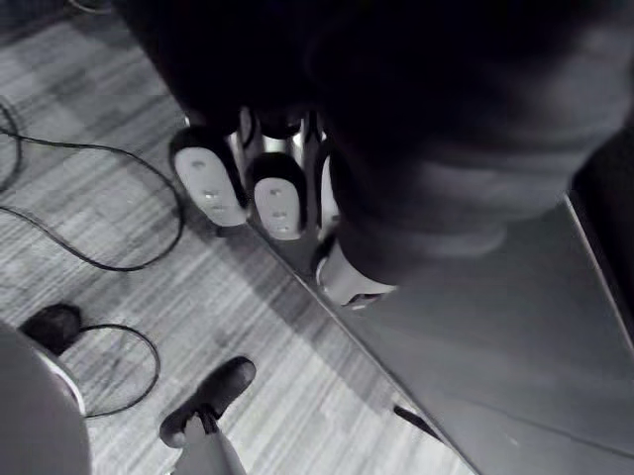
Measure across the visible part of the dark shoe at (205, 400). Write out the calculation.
Actual size ≈ 6.5 cm
Edges: (196, 390), (220, 415)
Apparent size = √((220 − 196)² + (415 − 390)²) = 35 px
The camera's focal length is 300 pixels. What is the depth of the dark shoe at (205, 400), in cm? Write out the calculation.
Depth = focal length × actual size ÷ apparent size = 300 × 6.5 ÷ 35 = 55.7 cm
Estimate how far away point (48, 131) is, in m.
0.48
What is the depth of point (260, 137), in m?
0.09
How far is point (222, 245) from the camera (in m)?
0.61
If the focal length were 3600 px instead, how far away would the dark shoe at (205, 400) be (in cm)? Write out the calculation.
Depth = focal length × actual size ÷ apparent size = 3600 × 6.5 ÷ 35 = 668.6 cm
